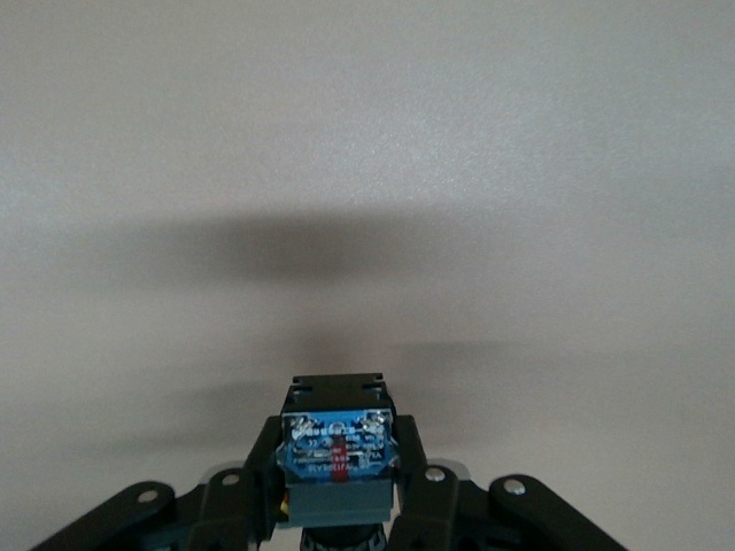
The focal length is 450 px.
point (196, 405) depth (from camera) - 20.4 cm
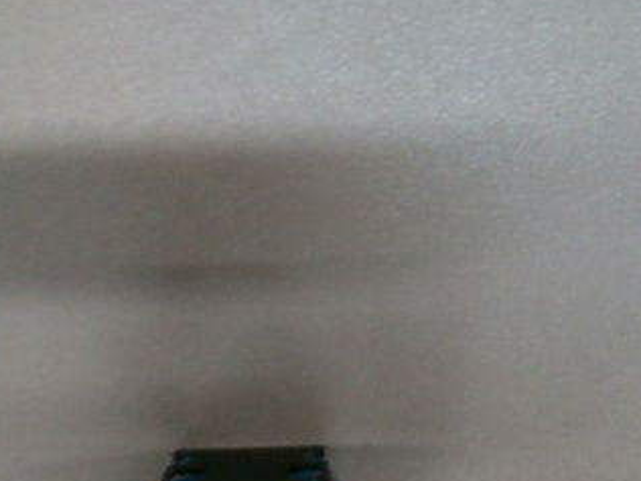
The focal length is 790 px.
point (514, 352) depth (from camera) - 16.3 cm
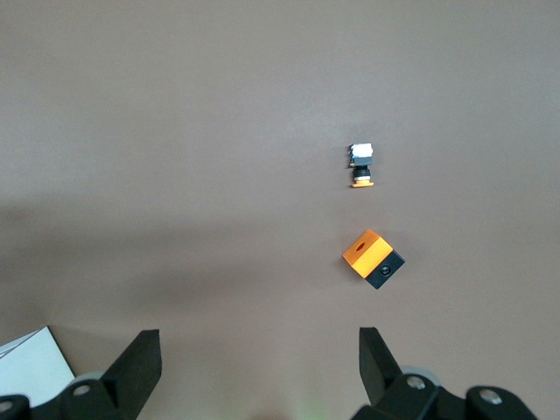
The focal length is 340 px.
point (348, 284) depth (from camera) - 66.9 cm
